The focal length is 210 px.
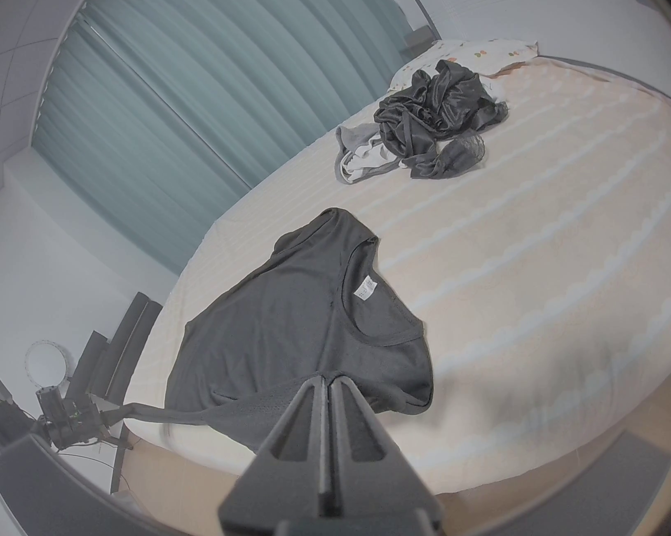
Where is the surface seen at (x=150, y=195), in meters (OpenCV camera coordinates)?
(-1.736, -0.693, 1.528)

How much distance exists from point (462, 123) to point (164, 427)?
0.96 meters

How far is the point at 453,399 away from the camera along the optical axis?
0.509 feet

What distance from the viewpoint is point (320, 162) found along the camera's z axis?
0.80 metres

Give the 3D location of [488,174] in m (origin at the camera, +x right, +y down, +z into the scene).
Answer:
(0.239, -0.144, 0.277)

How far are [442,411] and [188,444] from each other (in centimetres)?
44.6

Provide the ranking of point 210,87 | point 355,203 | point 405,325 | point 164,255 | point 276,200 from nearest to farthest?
point 405,325 → point 355,203 → point 276,200 → point 210,87 → point 164,255

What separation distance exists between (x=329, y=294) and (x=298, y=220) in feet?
1.01

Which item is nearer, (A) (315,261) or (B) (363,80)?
(A) (315,261)

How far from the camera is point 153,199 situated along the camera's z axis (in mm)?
1561

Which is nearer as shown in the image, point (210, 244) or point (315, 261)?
point (315, 261)

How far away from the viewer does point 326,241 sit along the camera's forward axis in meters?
0.40

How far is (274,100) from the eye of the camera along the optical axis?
4.092 ft

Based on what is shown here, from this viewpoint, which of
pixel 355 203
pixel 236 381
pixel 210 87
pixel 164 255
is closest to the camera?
pixel 236 381

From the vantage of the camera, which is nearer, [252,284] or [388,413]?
[388,413]

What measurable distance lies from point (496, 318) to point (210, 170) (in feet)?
6.55

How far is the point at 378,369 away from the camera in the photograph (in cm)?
21.0

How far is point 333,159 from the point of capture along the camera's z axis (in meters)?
0.73

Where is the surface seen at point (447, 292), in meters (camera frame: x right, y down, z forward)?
(0.123, 0.027, 0.220)

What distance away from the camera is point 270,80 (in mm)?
1145

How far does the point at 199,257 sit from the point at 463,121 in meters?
1.32

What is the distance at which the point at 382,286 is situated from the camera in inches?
10.70

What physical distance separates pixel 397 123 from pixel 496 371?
443 millimetres
